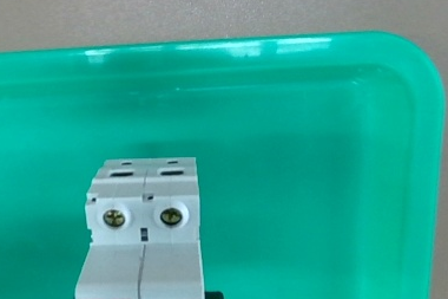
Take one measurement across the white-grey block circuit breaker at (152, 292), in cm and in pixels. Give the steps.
Real span ≈ 3.6 cm
Endpoints: (75, 295), (202, 291)
Apparent span = √((202 - 75)² + (295 - 291)²) = 127 px
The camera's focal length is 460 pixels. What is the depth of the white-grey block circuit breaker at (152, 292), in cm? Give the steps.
Depth = focal length · real span / apparent span = 460 · 3.6 / 127 = 13.0 cm
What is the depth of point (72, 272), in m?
0.26
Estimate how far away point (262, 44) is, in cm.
20.4
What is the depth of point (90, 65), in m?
0.21
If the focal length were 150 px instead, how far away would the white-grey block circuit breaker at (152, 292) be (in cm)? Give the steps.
Depth = focal length · real span / apparent span = 150 · 3.6 / 127 = 4.3 cm
